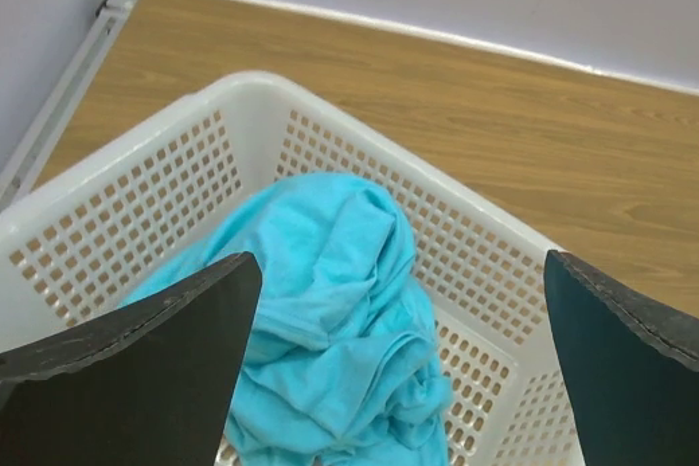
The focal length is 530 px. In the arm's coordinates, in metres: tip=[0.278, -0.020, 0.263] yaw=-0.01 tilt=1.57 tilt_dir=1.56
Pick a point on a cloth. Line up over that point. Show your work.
Cloth: pixel (342, 384)
Spot straight below the gripper: (330, 445)
Offset right in the image: about 0.002 m
Offset up in the image: about 0.028 m
Image right, in the arm's axes = (cos(yaw), sin(yaw)) = (cos(-0.01), sin(-0.01)) = (1.000, -0.010)
Image up, in the arm's axes = (-sin(yaw), cos(yaw)) = (0.010, 1.000)
Move = offset right * image right + offset up * image up = 0.002 * (1.000, -0.010) + 0.028 * (0.010, 1.000) = (0.002, 0.028) m
Goal = tip + move = (0.278, -0.020) + (0.002, 0.028) = (0.280, 0.008) m
Distance to move = sqrt(0.002^2 + 0.028^2) = 0.028 m
Lined up before the move (within 0.02 m)? 0.028 >= 0.02, so no
